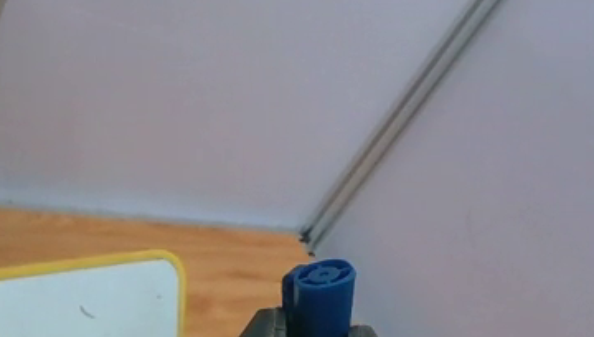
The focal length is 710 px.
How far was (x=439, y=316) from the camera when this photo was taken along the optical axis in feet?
3.185

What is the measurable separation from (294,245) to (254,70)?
305 millimetres

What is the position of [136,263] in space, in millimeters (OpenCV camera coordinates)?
(-102, 61, 454)

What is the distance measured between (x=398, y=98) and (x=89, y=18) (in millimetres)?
477

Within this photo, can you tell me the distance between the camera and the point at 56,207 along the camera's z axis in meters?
0.855

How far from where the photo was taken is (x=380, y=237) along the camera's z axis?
1068 millimetres

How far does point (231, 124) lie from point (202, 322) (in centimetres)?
25.6

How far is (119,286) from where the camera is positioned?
1.455 ft

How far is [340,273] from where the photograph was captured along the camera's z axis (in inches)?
5.38

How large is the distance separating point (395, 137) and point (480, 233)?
20.5 cm

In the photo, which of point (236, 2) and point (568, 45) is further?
point (568, 45)

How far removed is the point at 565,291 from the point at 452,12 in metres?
0.405

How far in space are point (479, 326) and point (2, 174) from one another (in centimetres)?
61.4

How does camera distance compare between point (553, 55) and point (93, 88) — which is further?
point (553, 55)

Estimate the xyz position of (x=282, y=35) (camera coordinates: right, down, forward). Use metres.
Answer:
(-0.016, -0.156, 0.875)

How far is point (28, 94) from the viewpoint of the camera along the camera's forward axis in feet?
2.476

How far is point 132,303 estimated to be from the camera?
1.483ft

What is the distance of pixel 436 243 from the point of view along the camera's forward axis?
99.3 centimetres

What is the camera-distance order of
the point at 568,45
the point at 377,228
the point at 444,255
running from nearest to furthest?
1. the point at 568,45
2. the point at 444,255
3. the point at 377,228

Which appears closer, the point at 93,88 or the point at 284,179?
the point at 93,88

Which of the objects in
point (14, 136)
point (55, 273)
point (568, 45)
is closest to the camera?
point (55, 273)

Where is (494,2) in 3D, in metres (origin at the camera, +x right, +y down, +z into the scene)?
(0.265, -0.220, 0.973)

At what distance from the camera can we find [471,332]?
3.048 feet
